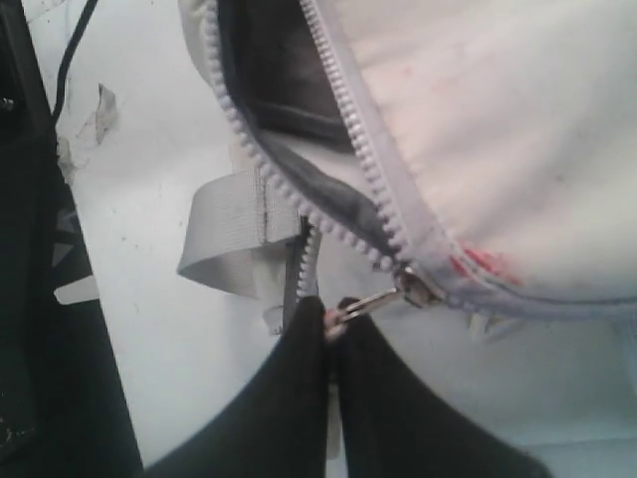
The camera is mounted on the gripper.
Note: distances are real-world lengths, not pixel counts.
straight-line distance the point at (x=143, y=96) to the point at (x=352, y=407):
11.6 inches.
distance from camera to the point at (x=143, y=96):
12.8 inches.
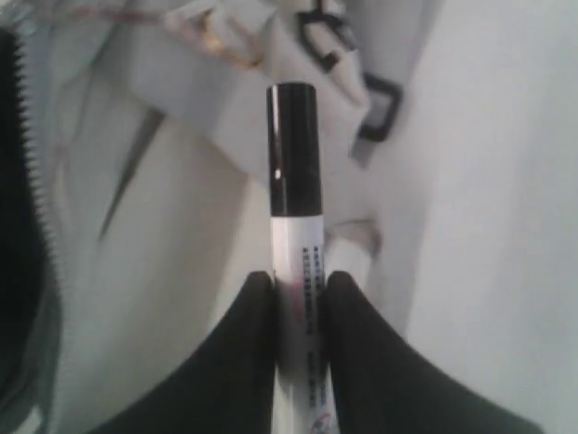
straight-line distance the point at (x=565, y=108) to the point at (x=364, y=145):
3.7 inches.
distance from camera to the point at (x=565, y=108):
8.4 inches.
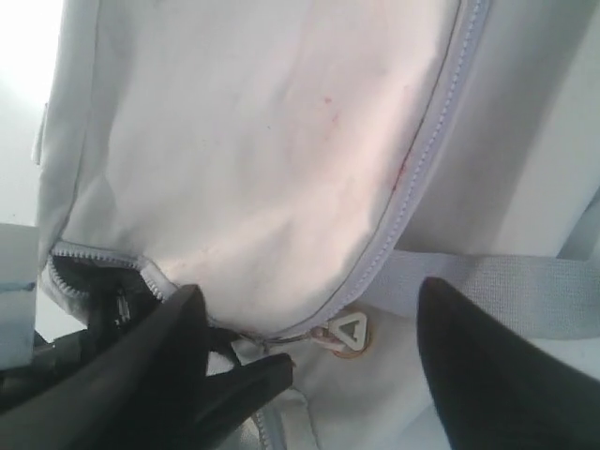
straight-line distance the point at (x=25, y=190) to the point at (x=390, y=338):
18.2 inches.
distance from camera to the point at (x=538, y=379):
2.8 inches.
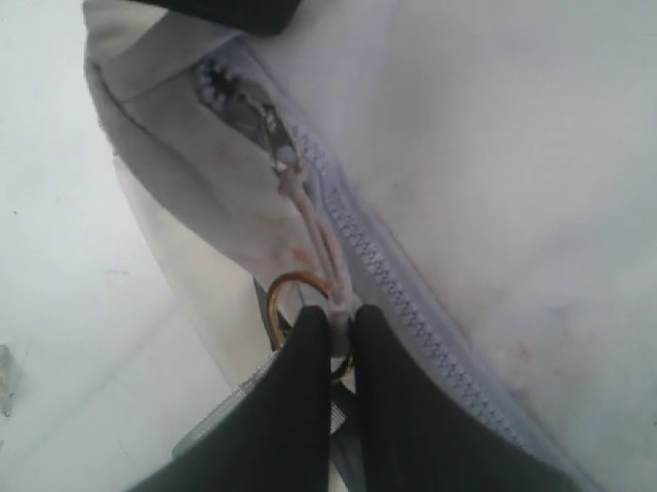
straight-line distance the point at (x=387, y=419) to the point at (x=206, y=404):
8.0 inches.
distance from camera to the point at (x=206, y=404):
10.0 inches.
